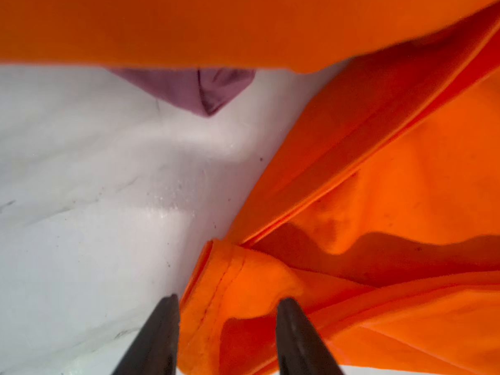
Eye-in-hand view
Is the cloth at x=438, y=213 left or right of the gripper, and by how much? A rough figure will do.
4 inches right
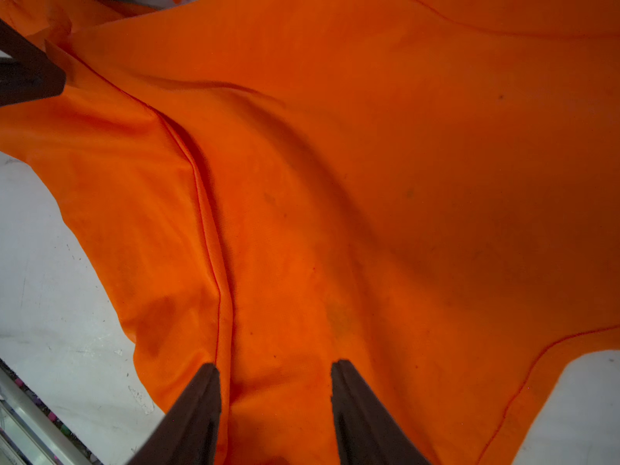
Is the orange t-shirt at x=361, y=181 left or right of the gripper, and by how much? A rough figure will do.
2 inches right
